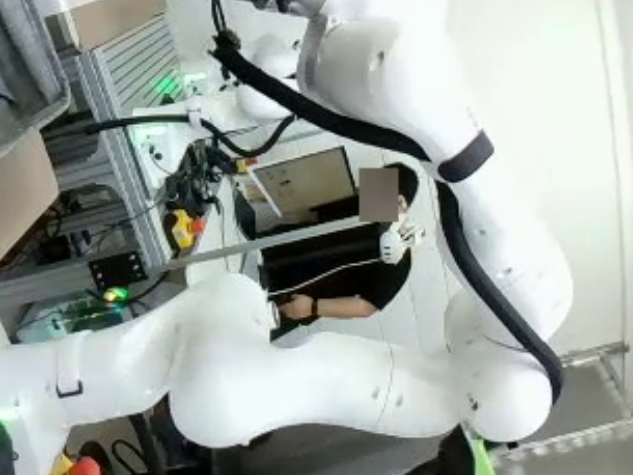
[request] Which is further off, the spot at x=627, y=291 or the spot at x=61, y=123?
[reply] The spot at x=627, y=291.
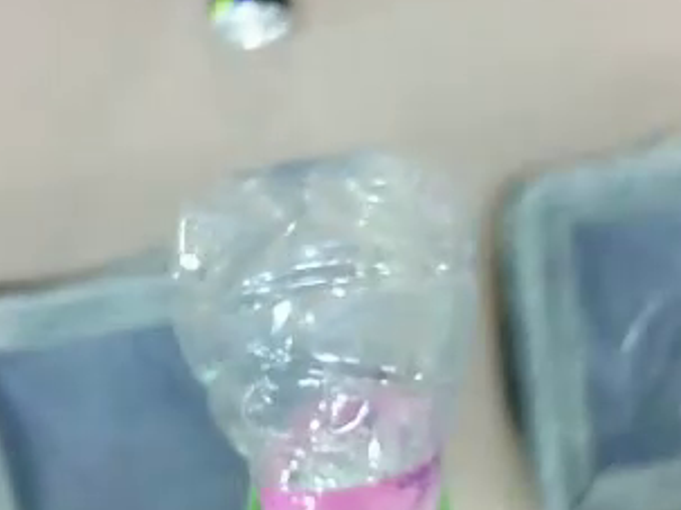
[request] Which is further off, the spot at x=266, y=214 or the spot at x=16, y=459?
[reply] The spot at x=16, y=459.
